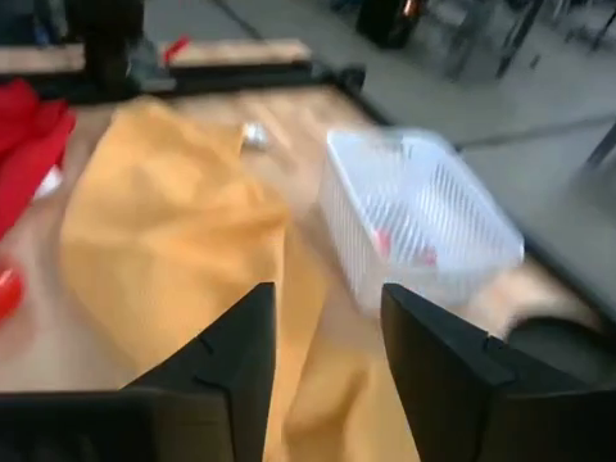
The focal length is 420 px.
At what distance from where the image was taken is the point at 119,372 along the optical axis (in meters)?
0.308

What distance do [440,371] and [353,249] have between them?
0.314 m

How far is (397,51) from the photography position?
352.6cm

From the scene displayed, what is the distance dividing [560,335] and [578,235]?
2.141m

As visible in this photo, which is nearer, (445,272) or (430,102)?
(445,272)

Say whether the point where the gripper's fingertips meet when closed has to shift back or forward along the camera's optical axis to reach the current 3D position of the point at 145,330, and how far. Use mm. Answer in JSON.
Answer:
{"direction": "forward", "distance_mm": 193}

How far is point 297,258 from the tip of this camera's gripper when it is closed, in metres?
0.284

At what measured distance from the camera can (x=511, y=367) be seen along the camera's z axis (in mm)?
67

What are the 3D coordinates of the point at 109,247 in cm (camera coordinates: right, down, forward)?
(-16.2, 1.3, 33.8)

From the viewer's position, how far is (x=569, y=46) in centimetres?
462.2

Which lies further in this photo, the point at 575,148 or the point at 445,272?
the point at 575,148

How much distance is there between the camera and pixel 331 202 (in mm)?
441

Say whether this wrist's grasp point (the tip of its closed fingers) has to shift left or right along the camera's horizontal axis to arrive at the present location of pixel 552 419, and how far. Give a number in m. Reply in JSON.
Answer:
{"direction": "right", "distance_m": 0.021}

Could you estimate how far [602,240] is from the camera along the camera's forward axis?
211.8 centimetres

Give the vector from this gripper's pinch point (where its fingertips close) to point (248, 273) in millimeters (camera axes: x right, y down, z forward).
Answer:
(-58, 17, 237)

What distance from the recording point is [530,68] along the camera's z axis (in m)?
3.874

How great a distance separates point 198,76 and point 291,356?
1.589 feet

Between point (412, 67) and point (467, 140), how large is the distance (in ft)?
3.400

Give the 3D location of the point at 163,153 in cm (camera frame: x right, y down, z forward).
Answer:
(-16.8, -9.0, 48.2)

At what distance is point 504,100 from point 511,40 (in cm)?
61.2

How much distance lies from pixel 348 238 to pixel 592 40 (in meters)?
5.792

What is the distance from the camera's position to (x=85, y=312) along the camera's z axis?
0.324m

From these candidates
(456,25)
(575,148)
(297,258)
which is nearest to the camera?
(297,258)

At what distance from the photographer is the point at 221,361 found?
0.066m

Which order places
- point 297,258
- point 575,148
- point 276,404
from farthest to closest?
point 575,148 → point 297,258 → point 276,404

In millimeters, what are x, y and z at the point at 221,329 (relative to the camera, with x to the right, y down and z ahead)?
(-16, 18, 78)

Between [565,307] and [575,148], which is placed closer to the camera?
[565,307]
